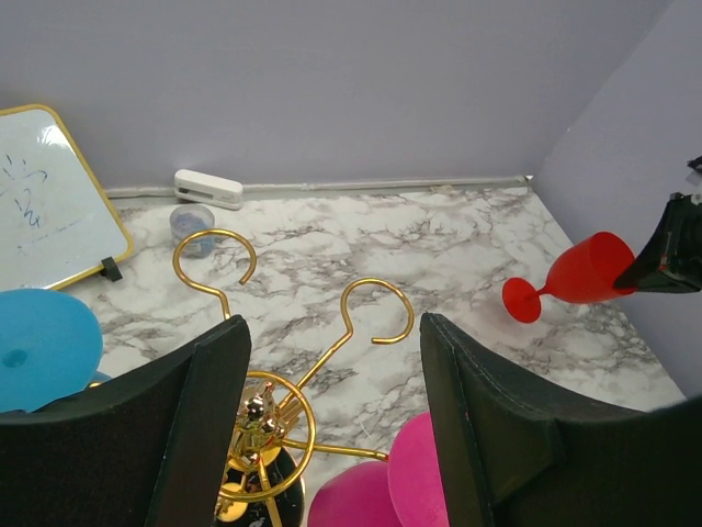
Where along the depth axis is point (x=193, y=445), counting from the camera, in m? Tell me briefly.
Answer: The depth of point (x=193, y=445) is 0.095 m.
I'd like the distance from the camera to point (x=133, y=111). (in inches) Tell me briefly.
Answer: Seen from the camera, point (x=133, y=111) lies at a depth of 22.4 in.
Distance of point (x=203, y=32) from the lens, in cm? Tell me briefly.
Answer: From where the picture was taken, point (x=203, y=32) is about 51.9 cm away.
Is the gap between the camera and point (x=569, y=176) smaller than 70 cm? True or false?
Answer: false
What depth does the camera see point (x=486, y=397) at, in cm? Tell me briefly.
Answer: Looking through the camera, point (x=486, y=397) is about 7.9 cm away.
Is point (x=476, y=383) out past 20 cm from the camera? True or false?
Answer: false
